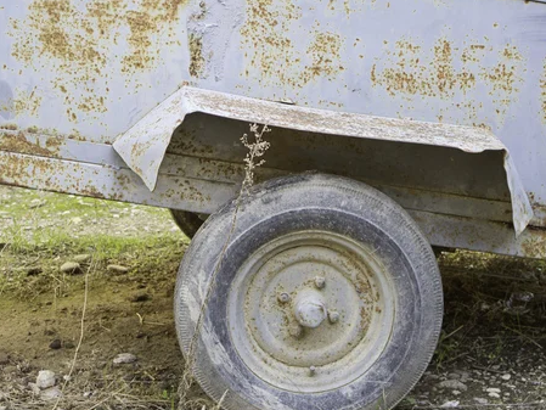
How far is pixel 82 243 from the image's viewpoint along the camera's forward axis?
4980 millimetres

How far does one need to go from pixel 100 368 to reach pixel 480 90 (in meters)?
1.66

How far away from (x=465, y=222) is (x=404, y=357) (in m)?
0.50

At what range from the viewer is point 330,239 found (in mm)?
2993

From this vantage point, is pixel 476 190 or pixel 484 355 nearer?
pixel 476 190

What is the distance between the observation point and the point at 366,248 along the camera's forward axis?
9.77 ft

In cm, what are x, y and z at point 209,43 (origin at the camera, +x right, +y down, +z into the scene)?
(-19, -50, 298)

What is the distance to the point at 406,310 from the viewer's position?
2.99m

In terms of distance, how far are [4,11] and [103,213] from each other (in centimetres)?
268

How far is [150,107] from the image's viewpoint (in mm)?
2988

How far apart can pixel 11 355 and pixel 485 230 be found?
178 cm

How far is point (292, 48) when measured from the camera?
117 inches

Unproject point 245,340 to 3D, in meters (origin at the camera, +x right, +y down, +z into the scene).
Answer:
(-0.09, 0.42, 3.02)

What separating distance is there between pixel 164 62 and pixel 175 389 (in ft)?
3.68

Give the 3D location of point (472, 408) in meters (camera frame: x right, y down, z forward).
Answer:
(0.68, 0.70, 3.30)

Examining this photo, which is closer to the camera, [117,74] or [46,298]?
[117,74]

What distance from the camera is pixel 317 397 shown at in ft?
9.89

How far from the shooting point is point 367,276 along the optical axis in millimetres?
3051

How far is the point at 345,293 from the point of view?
3.08 metres

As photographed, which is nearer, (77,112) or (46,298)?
(77,112)

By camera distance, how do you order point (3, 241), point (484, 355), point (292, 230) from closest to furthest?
point (292, 230)
point (484, 355)
point (3, 241)

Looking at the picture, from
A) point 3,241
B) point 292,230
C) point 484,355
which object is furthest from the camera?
point 3,241

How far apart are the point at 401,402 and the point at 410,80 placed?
1.10 metres
